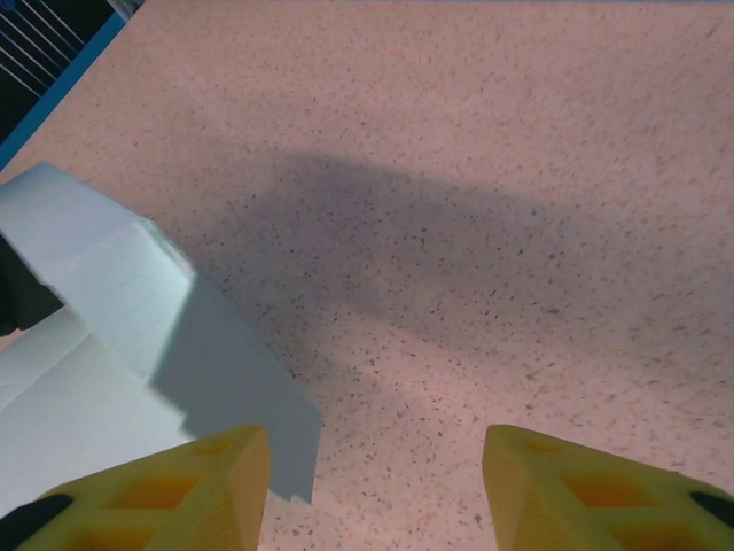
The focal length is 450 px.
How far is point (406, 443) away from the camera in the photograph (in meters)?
0.274

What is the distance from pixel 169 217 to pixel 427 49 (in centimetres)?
29.7

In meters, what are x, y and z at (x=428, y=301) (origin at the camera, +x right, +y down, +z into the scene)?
(0.041, 0.015, 0.310)

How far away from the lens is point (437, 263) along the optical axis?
321mm

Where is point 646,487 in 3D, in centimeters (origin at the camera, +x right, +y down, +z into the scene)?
(4.0, 3.0, 6.5)

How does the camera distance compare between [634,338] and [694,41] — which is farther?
[694,41]

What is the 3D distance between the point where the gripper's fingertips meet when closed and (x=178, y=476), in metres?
0.039

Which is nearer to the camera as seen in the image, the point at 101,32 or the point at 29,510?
the point at 29,510

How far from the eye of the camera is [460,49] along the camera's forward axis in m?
0.408

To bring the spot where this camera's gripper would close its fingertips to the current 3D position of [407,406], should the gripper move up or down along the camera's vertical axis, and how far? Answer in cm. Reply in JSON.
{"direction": "down", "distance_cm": 4.5}

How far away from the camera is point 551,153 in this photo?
32.9cm

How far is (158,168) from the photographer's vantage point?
48.2 cm

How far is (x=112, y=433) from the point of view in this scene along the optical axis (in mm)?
241

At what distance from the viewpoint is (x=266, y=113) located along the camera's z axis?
0.461 m

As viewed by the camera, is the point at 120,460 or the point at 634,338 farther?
the point at 634,338

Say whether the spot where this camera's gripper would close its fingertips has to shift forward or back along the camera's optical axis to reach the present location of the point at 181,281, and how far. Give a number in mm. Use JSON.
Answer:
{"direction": "forward", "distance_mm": 45}

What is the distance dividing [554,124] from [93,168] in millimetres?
502

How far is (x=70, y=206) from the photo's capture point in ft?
0.629

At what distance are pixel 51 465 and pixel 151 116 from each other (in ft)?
1.393

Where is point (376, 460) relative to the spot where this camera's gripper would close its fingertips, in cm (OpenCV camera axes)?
(0.4, 7.6, 18.2)

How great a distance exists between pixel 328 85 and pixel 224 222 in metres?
0.173

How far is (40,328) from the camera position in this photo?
0.297 meters

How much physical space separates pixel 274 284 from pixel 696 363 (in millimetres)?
284

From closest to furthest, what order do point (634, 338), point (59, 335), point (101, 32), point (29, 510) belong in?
point (29, 510), point (634, 338), point (59, 335), point (101, 32)

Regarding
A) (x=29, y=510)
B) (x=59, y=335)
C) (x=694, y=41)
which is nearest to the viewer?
(x=29, y=510)

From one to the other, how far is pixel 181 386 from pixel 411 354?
18.7 cm

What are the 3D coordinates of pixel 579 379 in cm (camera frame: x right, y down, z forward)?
(12.2, 5.7, 25.8)
